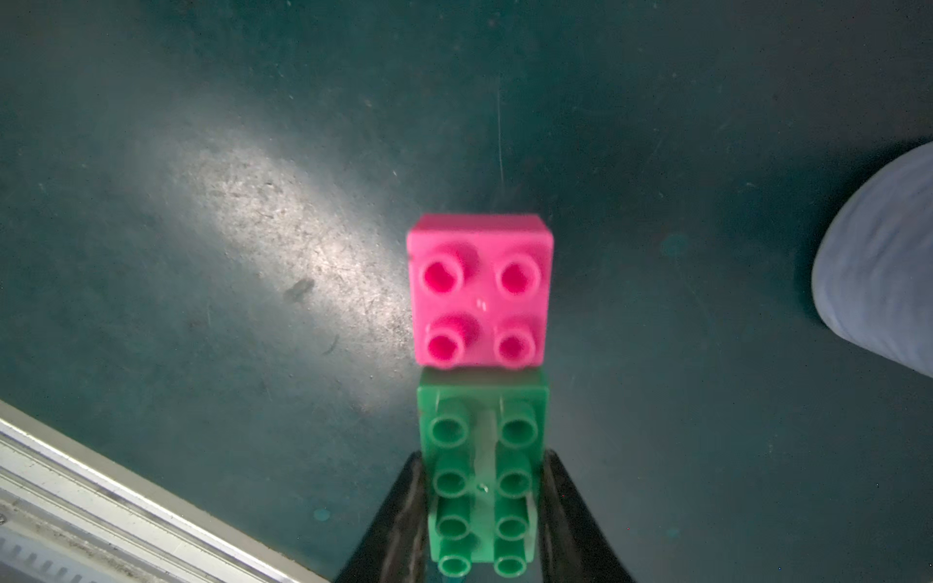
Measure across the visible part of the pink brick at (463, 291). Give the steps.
Physical size ≈ 3.3 cm
Opposite edges: (411, 291), (548, 291)
Apparent size = 548 − 411 = 137 px
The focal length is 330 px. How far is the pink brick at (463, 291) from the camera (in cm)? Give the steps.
Distance from the camera = focal length × physical size / apparent size = 330 × 3.3 / 137 = 7.9 cm
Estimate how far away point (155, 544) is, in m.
0.24
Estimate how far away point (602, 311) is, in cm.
18.8
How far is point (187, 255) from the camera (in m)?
0.18
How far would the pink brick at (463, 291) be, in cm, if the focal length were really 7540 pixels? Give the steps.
Distance from the camera = focal length × physical size / apparent size = 7540 × 3.3 / 137 = 181.6 cm
